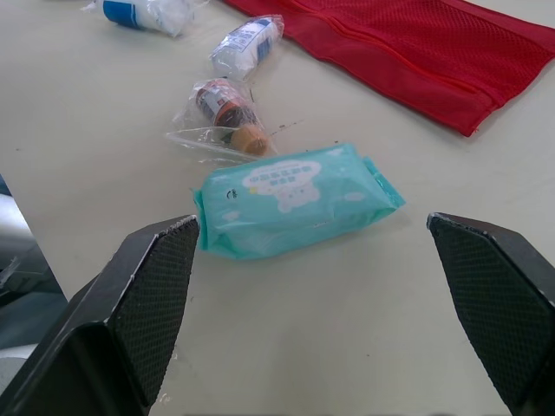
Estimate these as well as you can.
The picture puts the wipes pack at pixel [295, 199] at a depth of 6.4 in.
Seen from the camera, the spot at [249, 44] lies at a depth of 10.0 in.
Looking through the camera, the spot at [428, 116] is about 9.1 in away.
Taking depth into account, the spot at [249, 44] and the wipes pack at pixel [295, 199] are 6.1 in apart.
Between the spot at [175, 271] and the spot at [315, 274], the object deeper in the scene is the spot at [315, 274].
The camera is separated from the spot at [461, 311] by 3.3 in.
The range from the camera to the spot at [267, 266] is 6.7 in.
